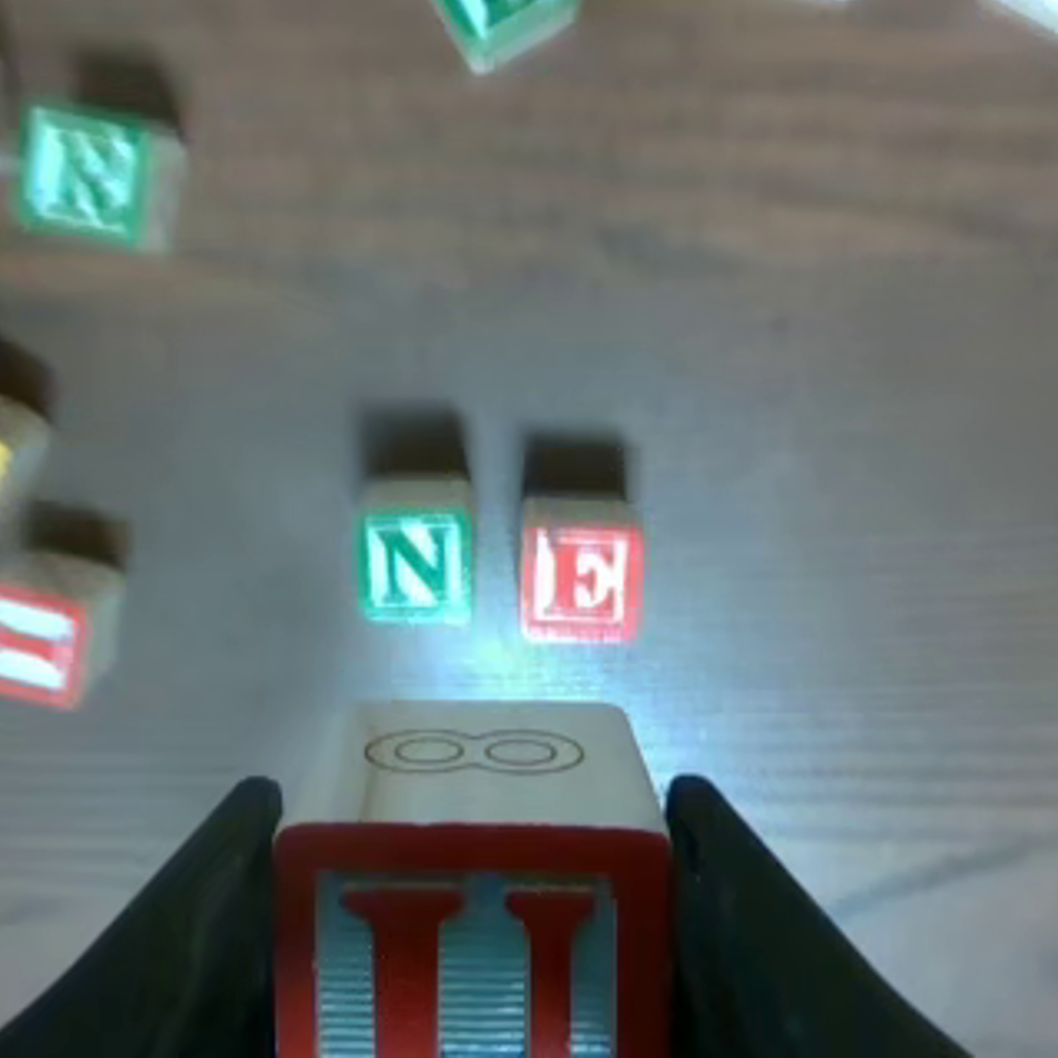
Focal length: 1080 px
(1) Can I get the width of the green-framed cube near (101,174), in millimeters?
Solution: 36 mm
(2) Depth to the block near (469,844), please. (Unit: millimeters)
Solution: 78 mm
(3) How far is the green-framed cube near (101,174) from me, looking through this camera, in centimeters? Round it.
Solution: 26 cm
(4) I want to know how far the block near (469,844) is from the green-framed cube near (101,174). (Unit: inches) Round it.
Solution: 9 in
